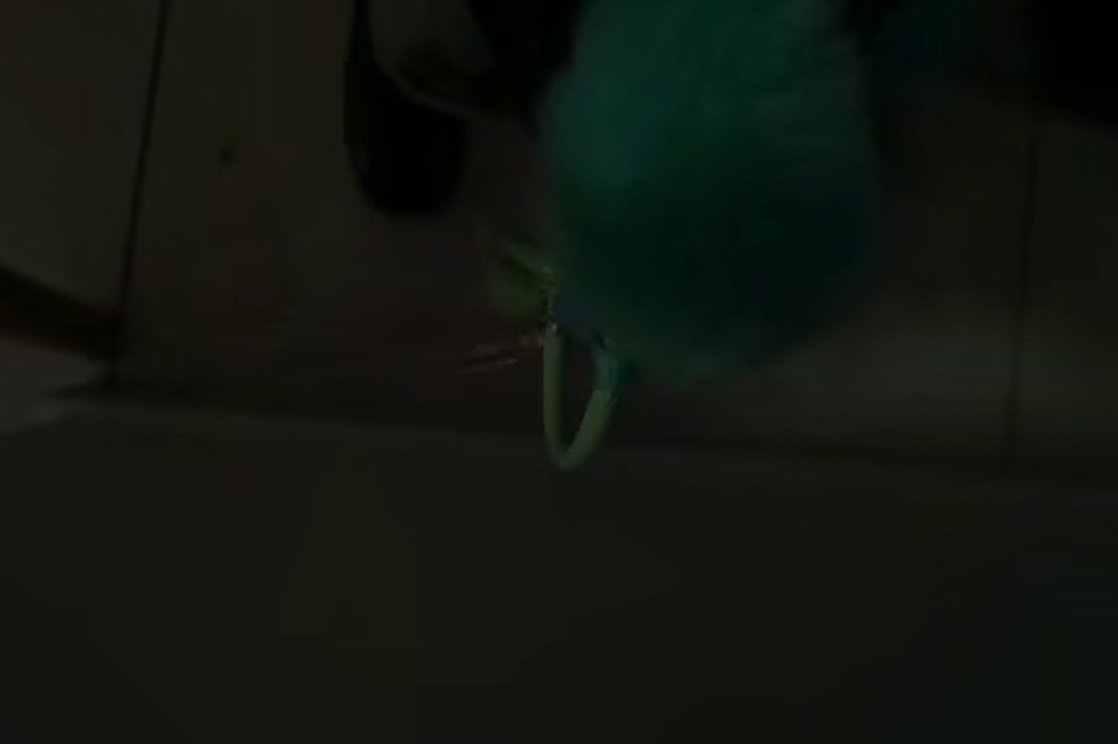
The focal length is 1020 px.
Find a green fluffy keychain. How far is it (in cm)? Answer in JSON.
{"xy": [721, 191], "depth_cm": 7.2}
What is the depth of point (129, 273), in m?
0.592
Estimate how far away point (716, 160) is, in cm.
7.2
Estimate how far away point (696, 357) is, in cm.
7.5
